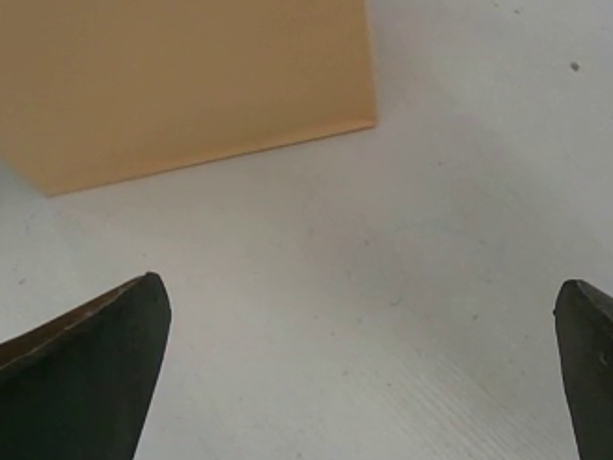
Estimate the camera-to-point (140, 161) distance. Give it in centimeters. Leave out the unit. 44.3
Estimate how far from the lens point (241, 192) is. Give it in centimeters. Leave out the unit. 45.3
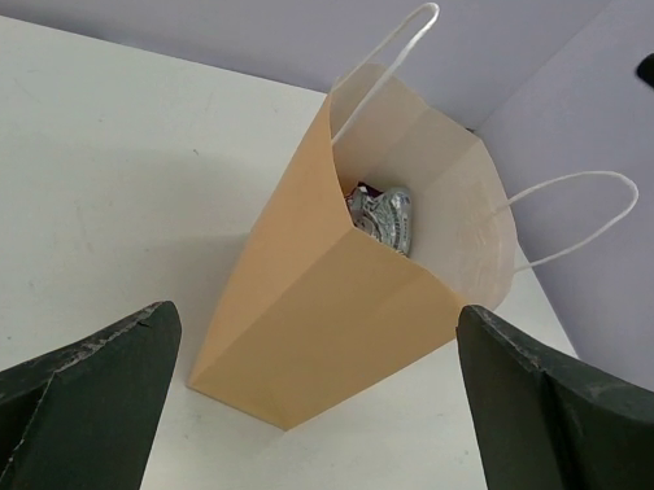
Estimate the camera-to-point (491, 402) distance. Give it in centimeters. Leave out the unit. 11.6
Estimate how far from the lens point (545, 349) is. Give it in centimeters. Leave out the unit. 10.3
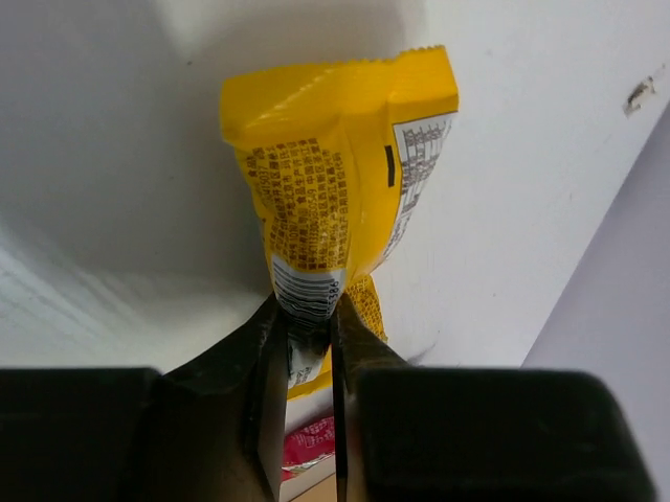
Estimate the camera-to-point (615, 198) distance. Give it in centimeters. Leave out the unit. 36.7
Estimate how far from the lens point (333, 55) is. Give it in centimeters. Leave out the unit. 10.5
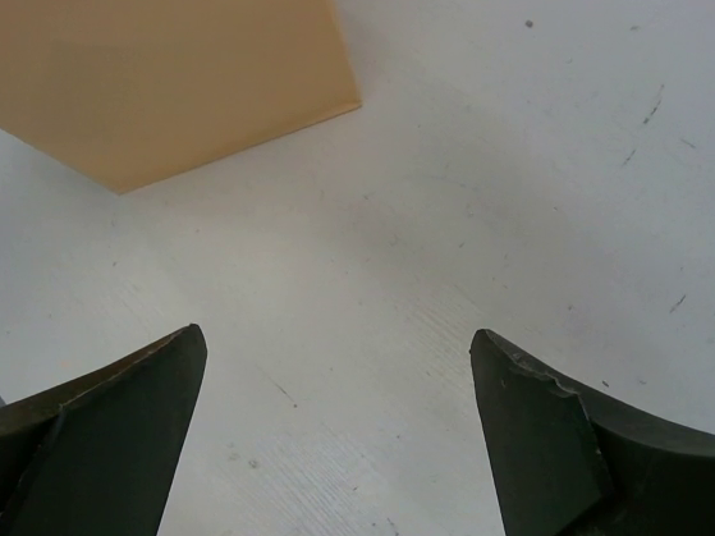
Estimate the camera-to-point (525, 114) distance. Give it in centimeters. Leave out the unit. 36.3
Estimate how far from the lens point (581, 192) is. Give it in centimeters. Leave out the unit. 34.2
